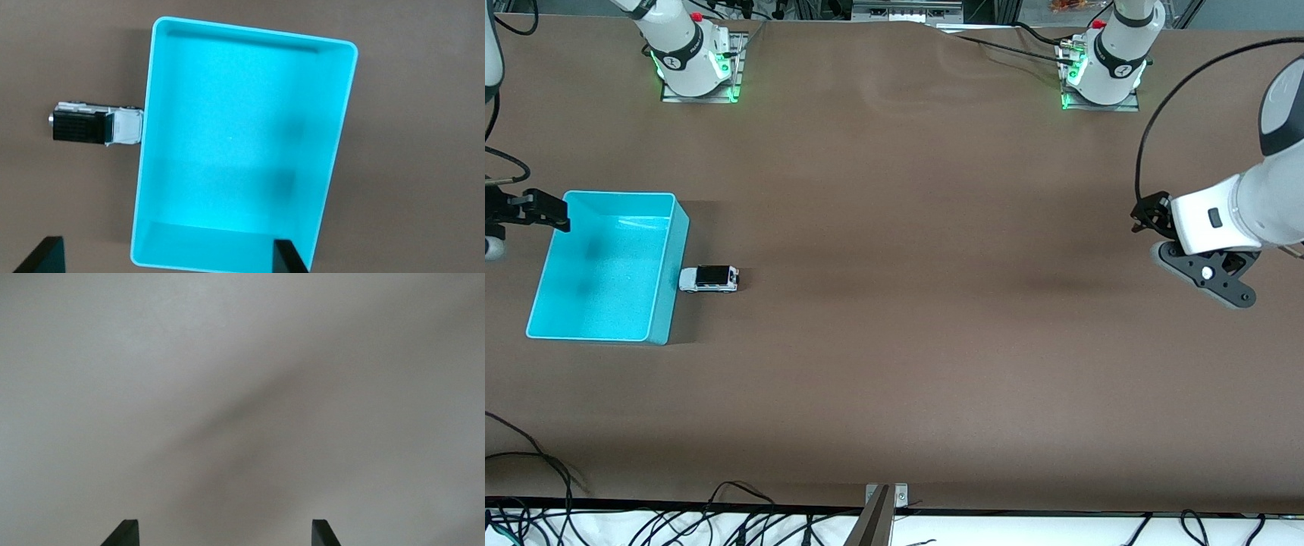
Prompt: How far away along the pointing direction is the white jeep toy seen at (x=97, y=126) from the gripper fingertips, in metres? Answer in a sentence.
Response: The approach-axis offset between the TCP and the white jeep toy seen at (x=97, y=126) is 0.306 meters.

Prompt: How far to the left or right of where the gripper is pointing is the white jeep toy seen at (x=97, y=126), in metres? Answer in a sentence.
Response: The TCP must translate sideways to align with the white jeep toy seen at (x=97, y=126), by 0.114 meters to the left.

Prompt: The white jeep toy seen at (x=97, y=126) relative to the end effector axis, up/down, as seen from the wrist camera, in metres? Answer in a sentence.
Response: To line the gripper up with the white jeep toy seen at (x=97, y=126) in its own frame, it must move 0.011 meters up.

